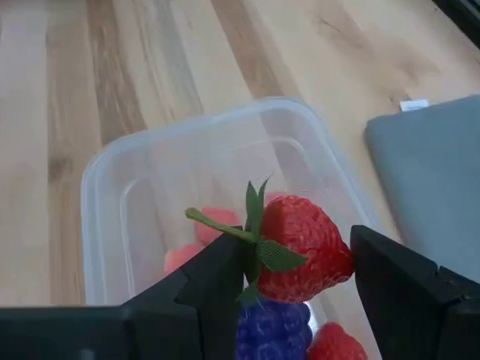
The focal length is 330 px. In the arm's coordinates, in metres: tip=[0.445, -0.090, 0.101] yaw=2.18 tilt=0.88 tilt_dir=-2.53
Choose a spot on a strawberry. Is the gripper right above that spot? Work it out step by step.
Strawberry: pixel (296, 251)
Spot straight below the gripper: (299, 237)
Error right in the picture ≈ -0.002 m
Error up in the picture ≈ -0.008 m
Picture right, in the arm's axes = (cos(yaw), sin(yaw)) = (cos(2.18), sin(2.18)) = (-0.572, 0.820)
Picture up, in the arm's axes = (-sin(yaw), cos(yaw)) = (-0.820, -0.572)
Move = error right · picture right + error up · picture up = -0.002 · (-0.572, 0.820) + (-0.008) · (-0.820, -0.572) = (0.008, 0.003) m
Goal = tip + move = (0.445, -0.090) + (0.008, 0.003) = (0.453, -0.087) m
Length of the move = √(0.008² + 0.003²) = 0.009 m
Lined up (within 0.02 m)? 0.009 < 0.02, so yes
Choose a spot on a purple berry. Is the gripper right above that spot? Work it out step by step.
Purple berry: pixel (275, 335)
Spot straight below the gripper: (299, 237)
Error right in the picture ≈ -0.007 m
Error up in the picture ≈ -0.026 m
Picture right, in the arm's axes = (cos(yaw), sin(yaw)) = (cos(2.18), sin(2.18)) = (-0.572, 0.820)
Picture up, in the arm's axes = (-sin(yaw), cos(yaw)) = (-0.820, -0.572)
Move = error right · picture right + error up · picture up = -0.007 · (-0.572, 0.820) + (-0.026) · (-0.820, -0.572) = (0.025, 0.009) m
Goal = tip + move = (0.445, -0.090) + (0.025, 0.009) = (0.470, -0.081) m
Length of the move = √(0.025² + 0.009²) = 0.027 m
Lined up (within 0.02 m)? 0.027 ≥ 0.02, so no
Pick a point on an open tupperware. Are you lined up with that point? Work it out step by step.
Open tupperware: pixel (137, 201)
Spot straight below the gripper: (299, 237)
Error right in the picture ≈ -0.108 m
Error up in the picture ≈ 0.068 m
Picture right, in the arm's axes = (cos(yaw), sin(yaw)) = (cos(2.18), sin(2.18)) = (-0.572, 0.820)
Picture up, in the arm's axes = (-sin(yaw), cos(yaw)) = (-0.820, -0.572)
Move = error right · picture right + error up · picture up = -0.108 · (-0.572, 0.820) + 0.068 · (-0.820, -0.572) = (0.006, -0.127) m
Goal = tip + move = (0.445, -0.090) + (0.006, -0.127) = (0.451, -0.217) m
Length of the move = √(0.006² + (-0.127)²) = 0.127 m
Lined up (within 0.02 m)? 0.127 ≥ 0.02, so no
